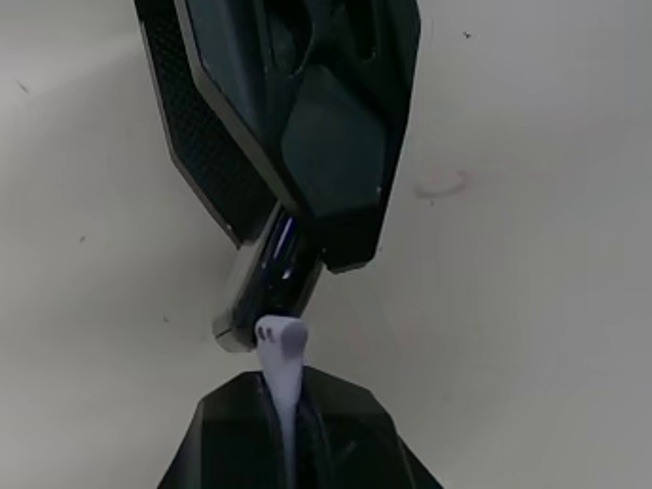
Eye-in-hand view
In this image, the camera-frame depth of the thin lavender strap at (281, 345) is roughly 9.1cm.
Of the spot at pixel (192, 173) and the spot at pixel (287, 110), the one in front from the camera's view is the spot at pixel (287, 110).
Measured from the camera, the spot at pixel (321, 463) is 7.1cm away.
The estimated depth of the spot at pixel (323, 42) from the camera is 8.4cm.
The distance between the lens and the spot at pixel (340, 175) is 8.5cm.
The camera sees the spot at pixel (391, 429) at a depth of 7.8cm.
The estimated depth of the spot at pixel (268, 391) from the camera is 8.8cm.
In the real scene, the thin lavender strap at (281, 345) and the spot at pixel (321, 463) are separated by 2.2cm, point to point.
